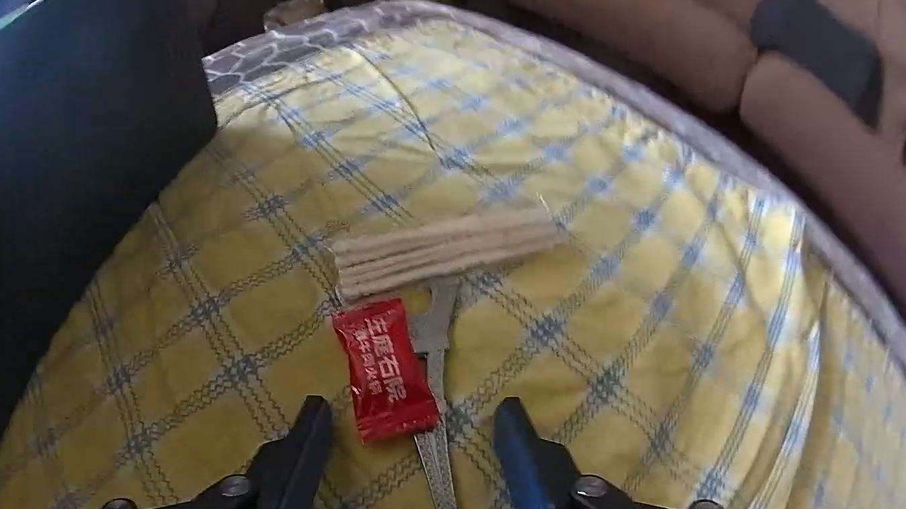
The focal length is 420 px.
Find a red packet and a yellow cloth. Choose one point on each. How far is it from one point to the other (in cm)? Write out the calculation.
Red packet: at (389, 390), depth: about 12.7 cm
Yellow cloth: at (691, 354), depth: about 14.0 cm
Difference in the image plane: about 12.1 cm
Depth difference = 14.0 - 12.7 = 1.3 cm
Distance = sqrt(difference in the image plane^2 + depth difference^2) = sqrt(12.1^2 + 1.3^2) = 12.2 cm
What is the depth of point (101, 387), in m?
0.126
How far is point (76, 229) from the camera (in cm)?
13.6
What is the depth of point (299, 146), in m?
0.201
